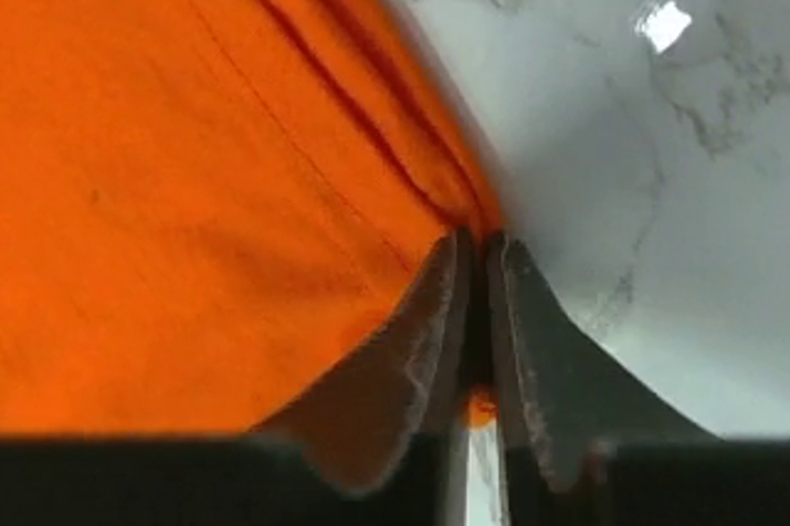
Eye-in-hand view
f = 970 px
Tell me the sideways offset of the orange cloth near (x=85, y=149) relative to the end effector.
Something like 0.075 meters to the left.
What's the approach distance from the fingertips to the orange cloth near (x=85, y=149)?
About 0.034 meters, forward only.
